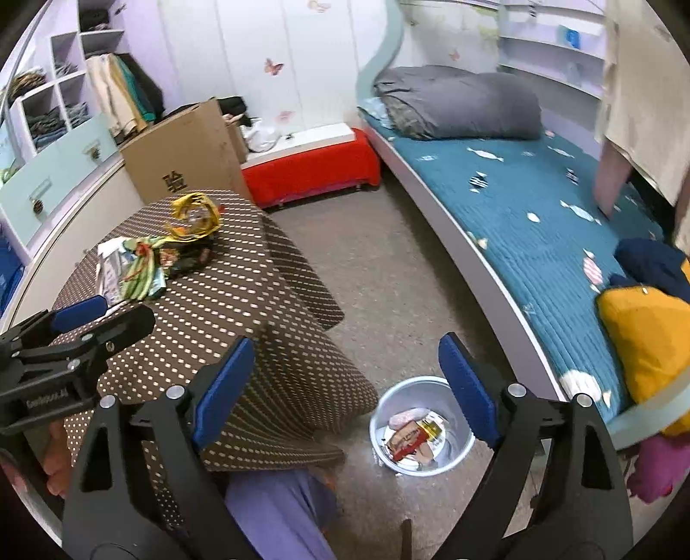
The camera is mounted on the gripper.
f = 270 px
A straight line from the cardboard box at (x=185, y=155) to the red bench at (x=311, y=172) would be 0.738 metres long.
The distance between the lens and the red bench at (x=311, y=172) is 1.466 metres.
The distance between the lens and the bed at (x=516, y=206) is 0.707 metres.
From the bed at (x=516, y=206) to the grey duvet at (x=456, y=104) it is 0.647 metres.
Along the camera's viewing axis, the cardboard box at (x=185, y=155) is 0.910 metres out.
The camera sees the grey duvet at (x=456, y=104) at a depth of 1.007 metres.
